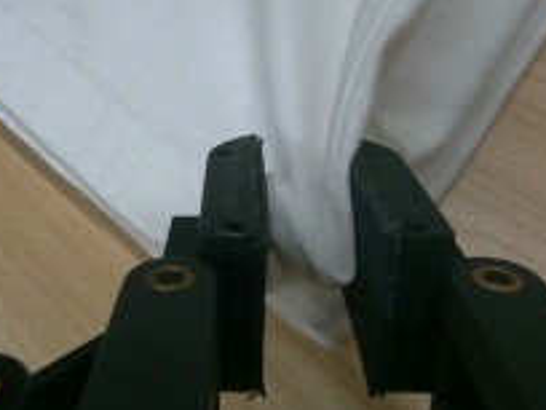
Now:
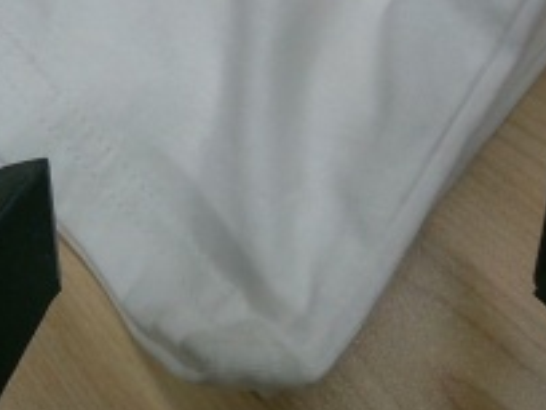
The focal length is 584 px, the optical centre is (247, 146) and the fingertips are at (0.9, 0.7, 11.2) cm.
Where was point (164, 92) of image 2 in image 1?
[198, 71]
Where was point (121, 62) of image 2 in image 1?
[155, 51]
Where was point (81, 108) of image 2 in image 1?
[125, 98]
